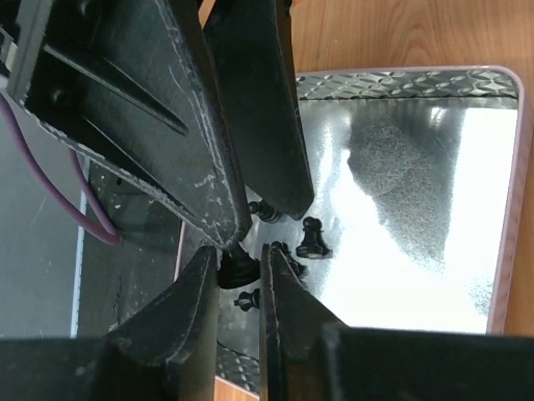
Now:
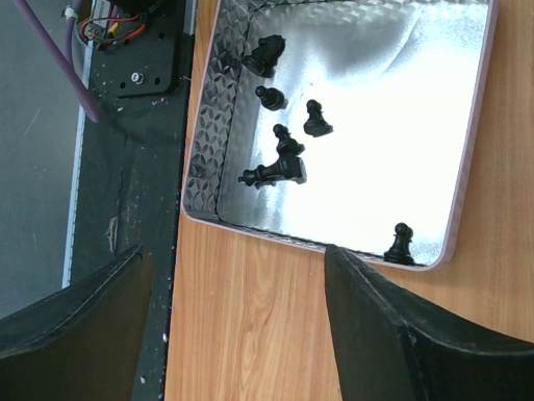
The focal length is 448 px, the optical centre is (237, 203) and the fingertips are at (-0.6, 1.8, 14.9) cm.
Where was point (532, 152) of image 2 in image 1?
out of view
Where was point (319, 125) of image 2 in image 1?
[313, 252]
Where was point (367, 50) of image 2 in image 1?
[373, 160]
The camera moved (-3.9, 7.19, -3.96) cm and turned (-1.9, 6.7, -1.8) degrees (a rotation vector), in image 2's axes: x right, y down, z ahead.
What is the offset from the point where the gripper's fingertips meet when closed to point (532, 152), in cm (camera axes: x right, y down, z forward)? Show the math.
In image 1: out of view, so can't triangulate
Depth by eye ≈ 25.3 cm
Right of the camera ≈ 16.9 cm
Down from the camera ≈ -2.9 cm
From the fingertips = (right, down, depth) - fingertips = (16.9, -2.9, 25.3) - (-0.6, 1.8, 14.9) = (17.5, -4.7, 10.4) cm
If I closed now, would that point be between the fingertips? no
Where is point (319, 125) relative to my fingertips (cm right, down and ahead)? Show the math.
In image 1: (313, 252)
Lens distortion: small
Without the rotation = (313, 252) rotated by (1.9, -6.7, 1.8) degrees = (258, 238)
Shift in y = 238 - 125 = 113 px
Pixels from centre = 238 - 203 = 35 px
Depth = (focal length × move down - pixels from centre × move ahead) / shift = (448 × 7.19 - 35 × (-3.96)) / 113 = (3221.12 - (-138.6)) / 113 = 3359.72 / 113 = 29.7 cm
Right of the camera = (x - centre x) × depth / focal length = (319 - 237) × 29.7 / 448 = 5.4 cm
Down from the camera = (y - centre y) × depth / focal length = (125 - 203) × 29.7 / 448 = -5.2 cm
From the fingertips = (right, down, depth) - fingertips = (5.4, -5.2, 29.7) - (-0.6, 1.8, 14.9) = (6.0, -7.0, 14.8) cm
If I closed now, would that point be between the fingertips? no
